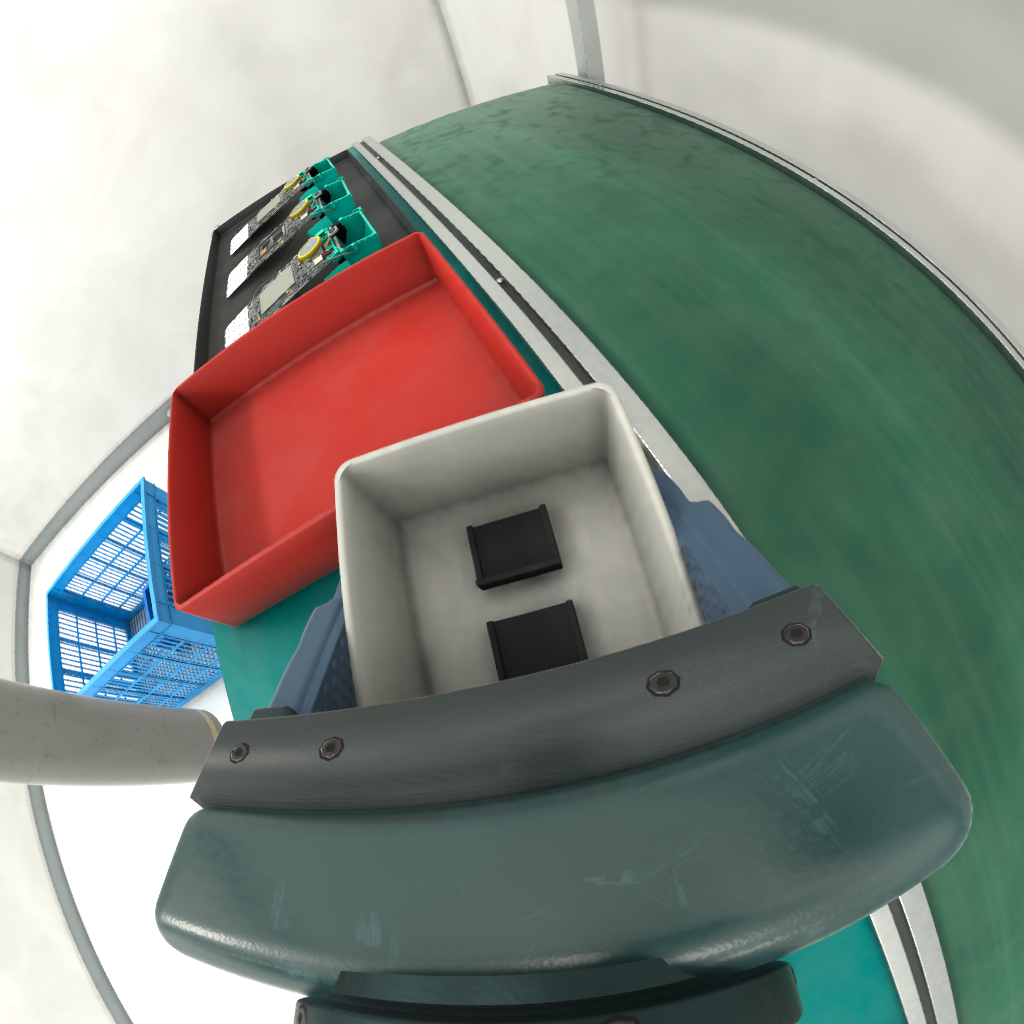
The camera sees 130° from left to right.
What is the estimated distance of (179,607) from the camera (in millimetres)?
175

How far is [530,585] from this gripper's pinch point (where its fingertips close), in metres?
0.019

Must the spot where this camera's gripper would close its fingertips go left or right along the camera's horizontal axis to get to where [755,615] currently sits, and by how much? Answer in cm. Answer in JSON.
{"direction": "right", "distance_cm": 3.8}

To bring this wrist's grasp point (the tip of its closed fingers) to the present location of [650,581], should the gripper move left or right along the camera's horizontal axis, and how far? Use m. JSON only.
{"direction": "right", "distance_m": 0.047}

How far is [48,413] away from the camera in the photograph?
1.099 metres

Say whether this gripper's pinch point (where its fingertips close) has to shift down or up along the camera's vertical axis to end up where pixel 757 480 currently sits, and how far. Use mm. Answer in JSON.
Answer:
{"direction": "up", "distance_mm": 24}

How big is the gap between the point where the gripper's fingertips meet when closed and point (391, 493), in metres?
0.044

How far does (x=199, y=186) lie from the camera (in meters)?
0.895

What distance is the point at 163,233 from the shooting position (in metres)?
0.944

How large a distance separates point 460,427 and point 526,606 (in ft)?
0.215

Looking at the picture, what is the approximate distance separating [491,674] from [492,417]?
0.085 meters

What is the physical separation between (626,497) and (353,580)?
0.090 metres

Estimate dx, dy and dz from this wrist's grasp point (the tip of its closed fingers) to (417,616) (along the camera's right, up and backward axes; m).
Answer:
(-0.033, -0.030, -0.007)

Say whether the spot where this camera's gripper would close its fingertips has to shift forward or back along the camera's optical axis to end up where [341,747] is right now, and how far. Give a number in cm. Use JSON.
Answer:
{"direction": "back", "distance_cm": 9.3}

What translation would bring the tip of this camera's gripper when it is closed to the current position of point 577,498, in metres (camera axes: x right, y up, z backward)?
(0.025, 0.013, -0.014)

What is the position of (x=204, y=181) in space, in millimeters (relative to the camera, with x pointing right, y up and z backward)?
(-941, 1012, -892)

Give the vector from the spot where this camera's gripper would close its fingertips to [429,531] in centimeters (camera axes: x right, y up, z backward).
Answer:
(-3.1, 0.1, -2.0)

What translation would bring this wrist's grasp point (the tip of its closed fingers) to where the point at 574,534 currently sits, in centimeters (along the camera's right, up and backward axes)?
(2.4, 0.0, -0.9)

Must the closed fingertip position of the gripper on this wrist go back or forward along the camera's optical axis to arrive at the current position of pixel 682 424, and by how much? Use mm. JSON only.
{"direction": "forward", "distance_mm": 61}

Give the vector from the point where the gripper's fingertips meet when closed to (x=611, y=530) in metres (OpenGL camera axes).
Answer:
(0.037, 0.002, -0.006)
